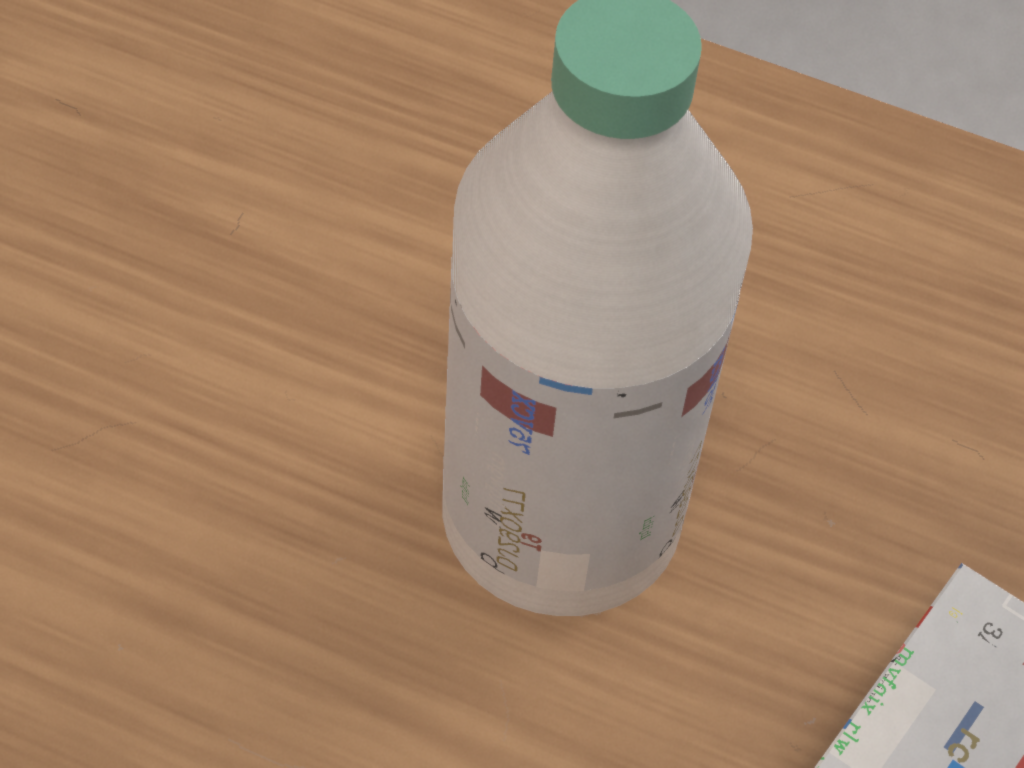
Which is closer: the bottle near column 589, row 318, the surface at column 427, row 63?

the bottle near column 589, row 318

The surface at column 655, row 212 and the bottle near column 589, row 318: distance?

0.028m

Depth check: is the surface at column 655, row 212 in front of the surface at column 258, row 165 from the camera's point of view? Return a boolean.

true

